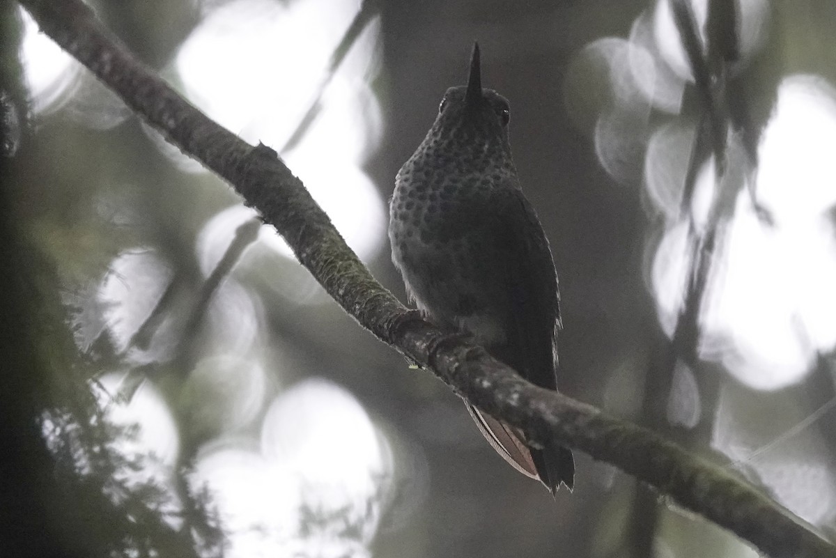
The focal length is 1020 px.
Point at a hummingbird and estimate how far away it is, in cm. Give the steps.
Location: (482, 257)
Edge pixels: (446, 93), (552, 494)
Size in the image = √((552 − 446)² + (494 − 93)²) = 415 px
Real size ≈ 9.7 cm
Distance = focal length × real size / size in the image = 1020 × 9.7 / 415 = 23.8 cm
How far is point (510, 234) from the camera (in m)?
0.239
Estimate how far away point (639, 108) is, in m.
0.304
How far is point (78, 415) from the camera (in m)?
0.218
